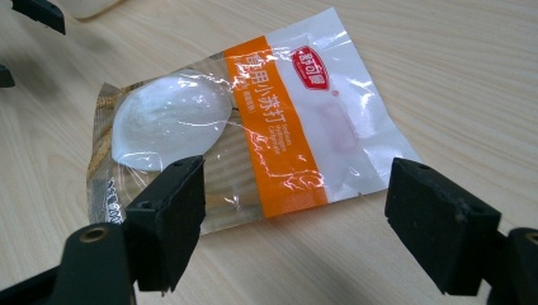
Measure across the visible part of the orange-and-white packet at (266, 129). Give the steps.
Physical size ≈ 21.1 cm
Edge pixels: (88, 190), (377, 92)
Apparent size = √((377 − 88)² + (190 − 92)²) = 305 px
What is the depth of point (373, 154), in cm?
17.9
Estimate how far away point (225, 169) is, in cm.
16.2
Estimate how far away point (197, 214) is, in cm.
8.7
